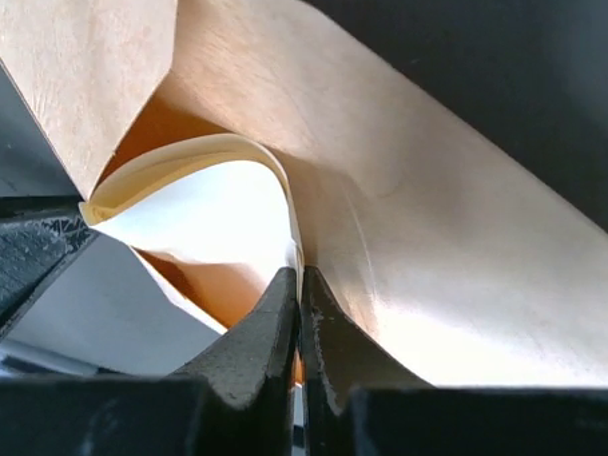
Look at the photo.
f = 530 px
- What's the distance to the surface at (135, 40) from the camera position? Measure in centimetres.
- 12.2 centimeters
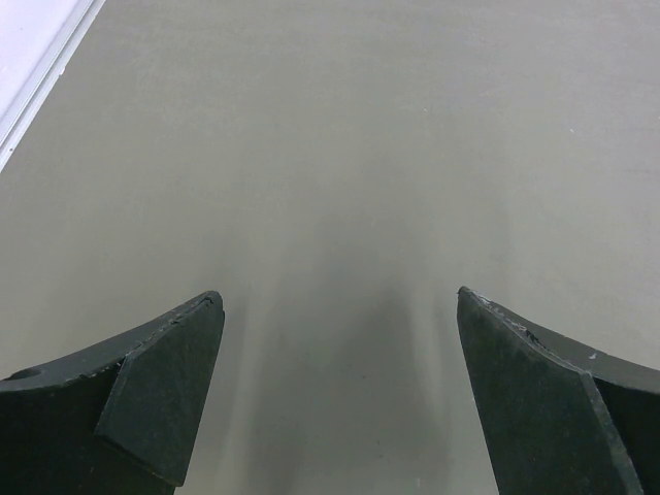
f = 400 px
- What's the distance to the surface at (104, 161) from the camera position? Measure in centimetres.
- 23.5 centimeters
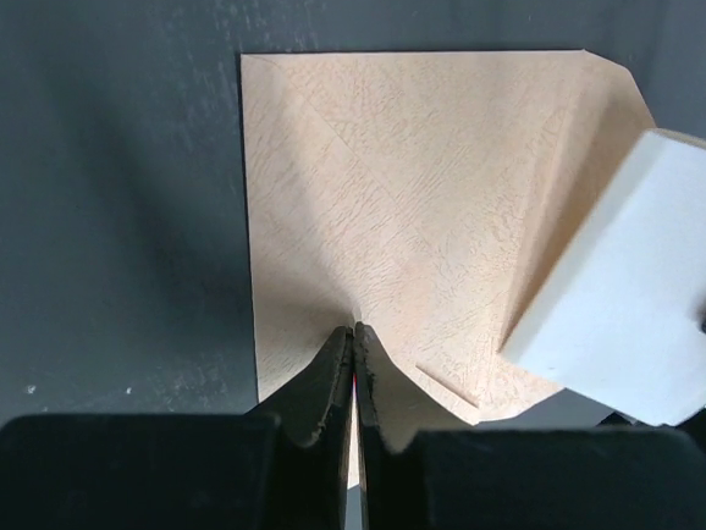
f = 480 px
- What's the distance to the surface at (309, 230) from the camera position? Measure in centimetres.
- 12.5 centimeters
